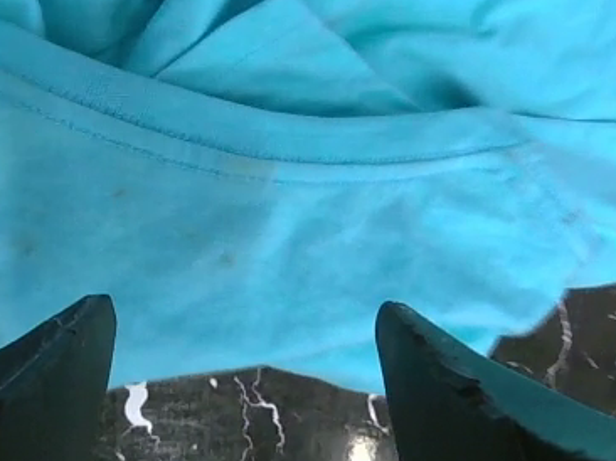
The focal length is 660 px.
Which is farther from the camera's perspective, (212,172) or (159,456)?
(159,456)

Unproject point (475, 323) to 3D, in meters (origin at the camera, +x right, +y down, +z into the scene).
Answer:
(0.058, 0.032, 0.233)

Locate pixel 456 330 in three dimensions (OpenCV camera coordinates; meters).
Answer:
(0.051, 0.035, 0.233)

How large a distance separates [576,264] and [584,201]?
0.05m

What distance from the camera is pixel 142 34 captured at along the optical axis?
8.07 inches

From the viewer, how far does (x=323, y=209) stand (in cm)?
21.4

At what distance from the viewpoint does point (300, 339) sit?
213 mm

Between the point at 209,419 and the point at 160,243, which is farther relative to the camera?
the point at 209,419

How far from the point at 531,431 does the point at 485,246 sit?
161mm

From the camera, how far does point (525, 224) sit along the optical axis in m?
0.24

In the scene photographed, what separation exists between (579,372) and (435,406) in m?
0.26

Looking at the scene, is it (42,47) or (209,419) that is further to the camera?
(209,419)

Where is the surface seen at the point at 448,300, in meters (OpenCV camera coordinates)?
(0.047, 0.024, 0.228)

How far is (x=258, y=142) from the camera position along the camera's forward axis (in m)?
0.20

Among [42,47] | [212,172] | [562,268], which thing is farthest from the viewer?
[562,268]

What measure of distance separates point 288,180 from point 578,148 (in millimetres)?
142

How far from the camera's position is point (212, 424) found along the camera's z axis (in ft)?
0.87

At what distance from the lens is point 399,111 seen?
0.748 ft

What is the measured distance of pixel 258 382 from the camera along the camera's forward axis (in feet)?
0.87

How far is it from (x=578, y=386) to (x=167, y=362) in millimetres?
228

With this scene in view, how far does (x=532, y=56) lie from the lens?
255mm

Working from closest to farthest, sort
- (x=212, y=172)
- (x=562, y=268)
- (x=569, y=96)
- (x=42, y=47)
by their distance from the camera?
(x=42, y=47), (x=212, y=172), (x=562, y=268), (x=569, y=96)

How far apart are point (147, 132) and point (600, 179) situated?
0.20 m
